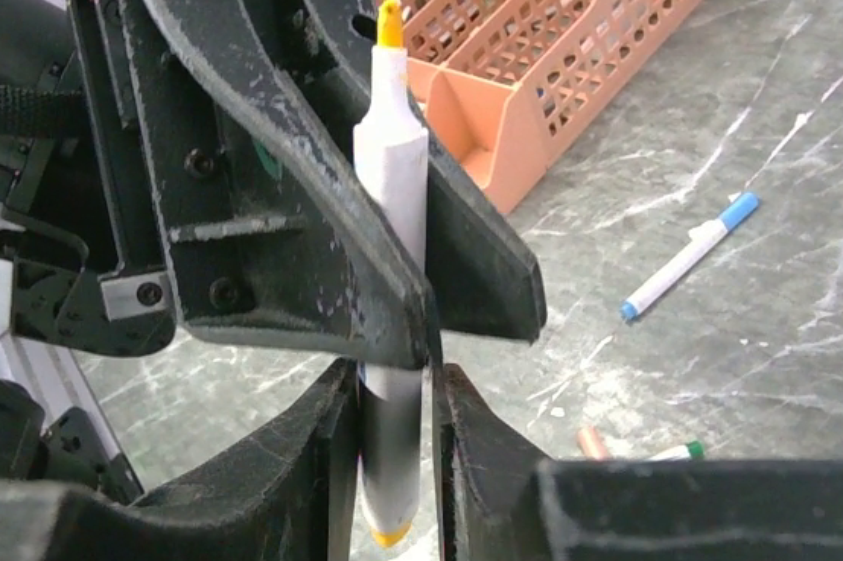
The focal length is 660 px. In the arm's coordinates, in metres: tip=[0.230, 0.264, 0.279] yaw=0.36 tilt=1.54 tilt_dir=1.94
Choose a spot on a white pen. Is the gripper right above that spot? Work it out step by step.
White pen: pixel (391, 137)
Spot straight below the gripper: (398, 377)
Offset right in the image ≈ 0.023 m
Offset up in the image ≈ 0.008 m
Image right, in the arm's axes = (cos(yaw), sin(yaw)) = (cos(0.36), sin(0.36)) = (0.936, 0.352)
Image up, in the arm's axes = (-sin(yaw), cos(yaw)) = (-0.352, 0.936)
Move = offset right * image right + offset up * image up = 0.023 * (0.936, 0.352) + 0.008 * (-0.352, 0.936) = (0.019, 0.016) m
Target = tip + move = (0.230, 0.264) + (0.019, 0.016) = (0.249, 0.280) m
Length of the move = sqrt(0.019^2 + 0.016^2) = 0.025 m
Lined up (within 0.02 m)? 0.025 >= 0.02, so no
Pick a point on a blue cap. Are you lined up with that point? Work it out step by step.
Blue cap: pixel (746, 202)
Spot straight below the gripper: (398, 377)
Offset right in the image ≈ 0.141 m
Offset up in the image ≈ 0.250 m
Image right, in the arm's axes = (cos(yaw), sin(yaw)) = (cos(0.36), sin(0.36)) = (0.936, 0.352)
Image up, in the arm's axes = (-sin(yaw), cos(yaw)) = (-0.352, 0.936)
Move = offset right * image right + offset up * image up = 0.141 * (0.936, 0.352) + 0.250 * (-0.352, 0.936) = (0.044, 0.284) m
Target = tip + move = (0.230, 0.264) + (0.044, 0.284) = (0.274, 0.548) m
Length of the move = sqrt(0.044^2 + 0.284^2) = 0.287 m
Lined up (within 0.02 m)? 0.287 >= 0.02, so no
